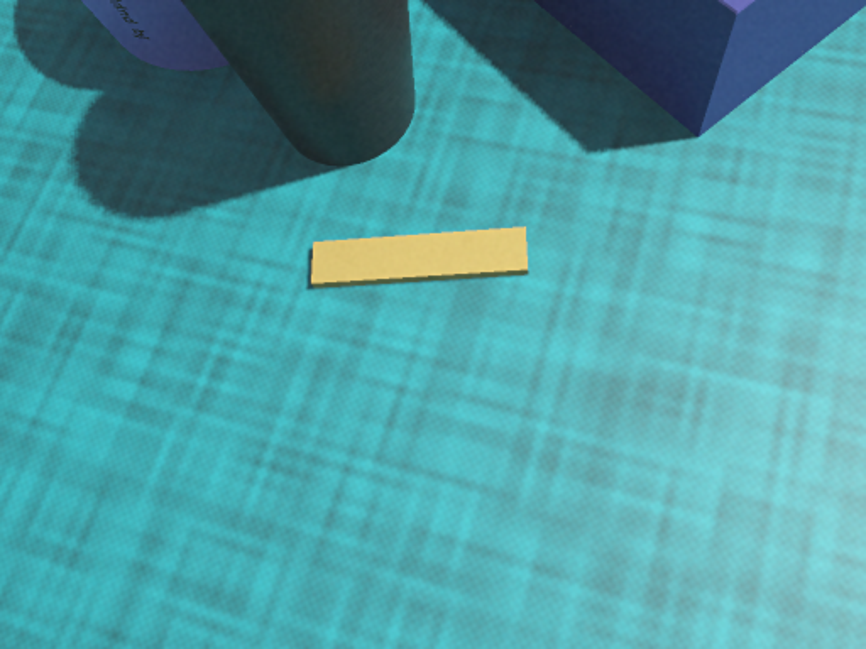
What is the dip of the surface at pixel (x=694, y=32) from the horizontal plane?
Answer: Approximately 90 degrees
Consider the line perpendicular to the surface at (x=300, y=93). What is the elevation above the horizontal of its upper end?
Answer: Approximately 6 degrees
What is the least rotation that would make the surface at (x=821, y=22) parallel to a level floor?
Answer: Approximately 90 degrees
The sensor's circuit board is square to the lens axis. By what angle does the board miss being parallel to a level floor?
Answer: Approximately 23 degrees
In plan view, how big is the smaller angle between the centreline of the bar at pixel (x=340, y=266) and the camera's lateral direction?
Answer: Approximately 0 degrees
